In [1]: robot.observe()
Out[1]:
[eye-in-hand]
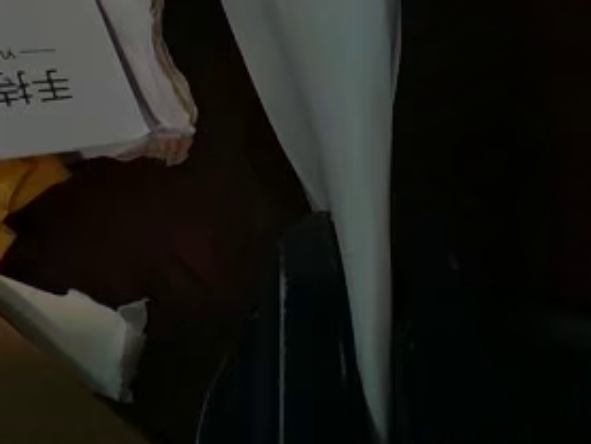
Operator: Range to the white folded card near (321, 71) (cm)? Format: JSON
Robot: {"estimate_cm": 9.6}
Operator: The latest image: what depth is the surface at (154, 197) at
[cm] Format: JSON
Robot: {"estimate_cm": 12.8}
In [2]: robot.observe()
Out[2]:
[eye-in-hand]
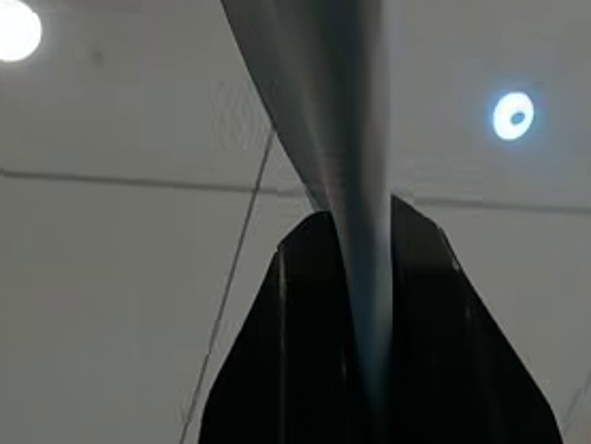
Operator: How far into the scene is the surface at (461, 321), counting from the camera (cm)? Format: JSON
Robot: {"estimate_cm": 7.8}
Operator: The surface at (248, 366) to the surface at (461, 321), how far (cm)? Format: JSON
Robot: {"estimate_cm": 1.9}
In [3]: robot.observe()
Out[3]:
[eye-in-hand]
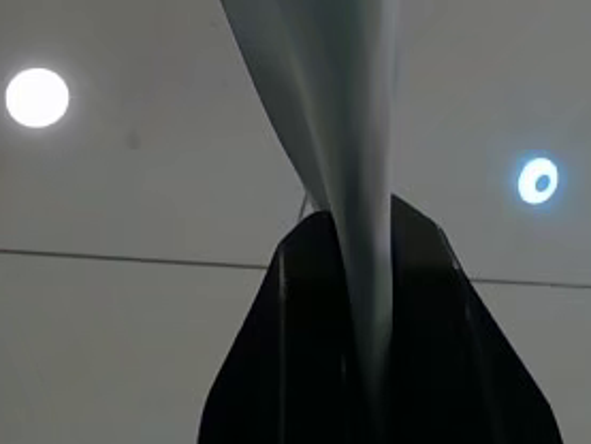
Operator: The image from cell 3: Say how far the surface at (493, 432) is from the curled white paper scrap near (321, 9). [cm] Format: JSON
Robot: {"estimate_cm": 4.1}
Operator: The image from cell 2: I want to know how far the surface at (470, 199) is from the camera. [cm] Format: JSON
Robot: {"estimate_cm": 88.5}
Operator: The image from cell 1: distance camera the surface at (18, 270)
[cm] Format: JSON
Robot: {"estimate_cm": 12.1}
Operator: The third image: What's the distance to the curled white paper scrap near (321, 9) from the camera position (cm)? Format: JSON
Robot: {"estimate_cm": 8.3}
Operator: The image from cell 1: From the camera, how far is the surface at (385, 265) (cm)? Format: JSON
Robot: {"estimate_cm": 8.1}
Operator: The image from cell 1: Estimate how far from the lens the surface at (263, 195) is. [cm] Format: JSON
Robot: {"estimate_cm": 13.0}
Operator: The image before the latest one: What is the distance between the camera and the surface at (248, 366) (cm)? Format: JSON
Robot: {"estimate_cm": 7.6}
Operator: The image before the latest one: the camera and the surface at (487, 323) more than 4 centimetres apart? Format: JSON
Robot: {"estimate": true}
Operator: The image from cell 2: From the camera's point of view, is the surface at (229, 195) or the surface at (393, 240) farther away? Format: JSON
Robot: {"estimate": "surface at (229, 195)"}
